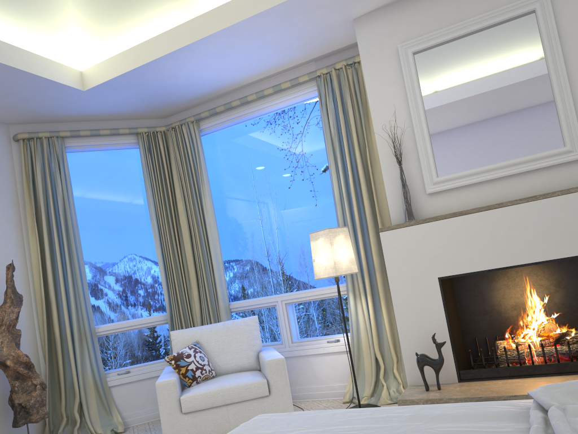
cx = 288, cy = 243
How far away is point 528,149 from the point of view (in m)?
2.78

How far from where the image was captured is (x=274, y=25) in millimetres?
3136

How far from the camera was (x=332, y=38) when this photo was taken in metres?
3.44

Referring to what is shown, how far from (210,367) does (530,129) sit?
2.44 meters

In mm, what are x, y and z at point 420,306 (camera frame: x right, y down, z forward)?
(779, 367, 2953)

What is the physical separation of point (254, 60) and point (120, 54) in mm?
924

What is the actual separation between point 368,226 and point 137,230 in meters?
2.00

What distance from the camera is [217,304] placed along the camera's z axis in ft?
13.5

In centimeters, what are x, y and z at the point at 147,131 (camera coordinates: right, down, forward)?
(-120, -95, 424)

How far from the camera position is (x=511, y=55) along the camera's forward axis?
282 centimetres

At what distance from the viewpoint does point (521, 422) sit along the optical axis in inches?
42.2

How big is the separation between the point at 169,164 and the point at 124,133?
1.43ft

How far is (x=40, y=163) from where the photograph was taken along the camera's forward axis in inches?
155

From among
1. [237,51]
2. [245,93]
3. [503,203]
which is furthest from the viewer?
[245,93]

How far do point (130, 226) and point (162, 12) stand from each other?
1740 millimetres

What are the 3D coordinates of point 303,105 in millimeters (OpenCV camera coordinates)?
(112, -1074, 3896)

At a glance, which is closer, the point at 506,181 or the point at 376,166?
the point at 506,181

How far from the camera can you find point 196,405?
299 centimetres

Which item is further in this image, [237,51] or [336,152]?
[336,152]

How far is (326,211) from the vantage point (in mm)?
3815

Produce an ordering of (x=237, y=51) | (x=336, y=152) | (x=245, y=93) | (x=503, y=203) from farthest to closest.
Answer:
(x=245, y=93) > (x=336, y=152) > (x=237, y=51) > (x=503, y=203)

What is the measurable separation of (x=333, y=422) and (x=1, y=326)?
290 cm

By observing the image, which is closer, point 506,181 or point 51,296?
point 506,181
